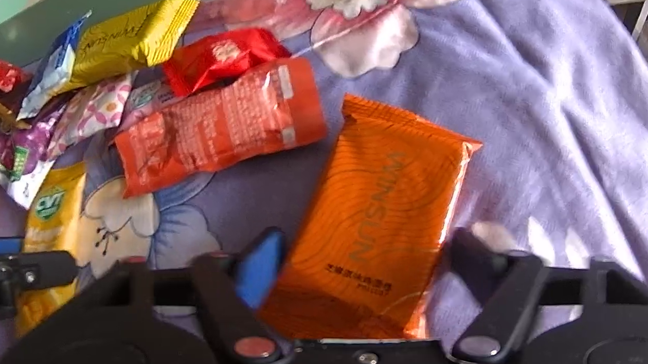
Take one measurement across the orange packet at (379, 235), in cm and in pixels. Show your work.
Real size ≈ 5.2 cm
Endpoints: (309, 208), (438, 259)
Size in pixels = √((438 - 309)² + (259 - 208)²) = 139 px
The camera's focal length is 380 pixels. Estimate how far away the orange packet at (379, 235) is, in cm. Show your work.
Depth = focal length × real size / size in pixels = 380 × 5.2 / 139 = 14.2 cm
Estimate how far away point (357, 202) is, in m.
0.142
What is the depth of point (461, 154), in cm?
14.5
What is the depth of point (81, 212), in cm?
18.0
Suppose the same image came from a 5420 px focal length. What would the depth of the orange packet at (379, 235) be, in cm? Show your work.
Depth = focal length × real size / size in pixels = 5420 × 5.2 / 139 = 202.8 cm
